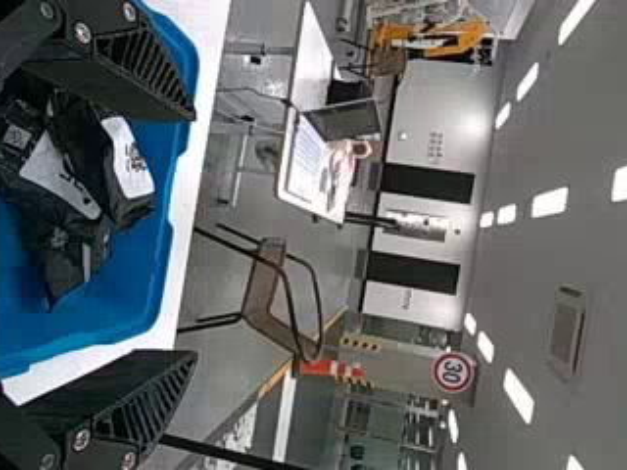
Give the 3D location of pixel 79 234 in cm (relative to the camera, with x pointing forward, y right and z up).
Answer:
(39.3, -20.6, 0.1)

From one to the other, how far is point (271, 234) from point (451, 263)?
6.679m

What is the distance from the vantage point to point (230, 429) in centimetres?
322.0

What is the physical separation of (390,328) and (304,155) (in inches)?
352.14

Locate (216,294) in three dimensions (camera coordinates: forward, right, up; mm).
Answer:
(2657, -585, -366)

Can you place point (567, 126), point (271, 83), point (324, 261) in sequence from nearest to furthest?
point (271, 83) < point (567, 126) < point (324, 261)

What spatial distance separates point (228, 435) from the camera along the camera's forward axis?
10.533 ft

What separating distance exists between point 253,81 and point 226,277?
127.1cm

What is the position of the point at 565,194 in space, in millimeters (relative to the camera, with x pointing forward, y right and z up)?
(4562, 2845, 453)

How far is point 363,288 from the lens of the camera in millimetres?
9847

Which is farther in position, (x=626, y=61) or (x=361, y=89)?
(x=626, y=61)

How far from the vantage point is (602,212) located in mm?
3602

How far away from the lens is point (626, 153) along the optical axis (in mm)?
3329

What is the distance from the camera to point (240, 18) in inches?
96.31

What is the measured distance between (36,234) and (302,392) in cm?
560.5

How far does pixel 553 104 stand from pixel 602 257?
2972mm

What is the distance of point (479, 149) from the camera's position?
8719 millimetres

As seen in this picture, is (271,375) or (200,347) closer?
(200,347)

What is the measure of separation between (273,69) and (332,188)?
1534 mm

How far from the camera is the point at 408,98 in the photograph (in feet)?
29.069

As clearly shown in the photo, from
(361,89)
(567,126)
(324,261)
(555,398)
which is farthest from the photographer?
(324,261)

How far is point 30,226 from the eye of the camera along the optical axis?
0.415 meters
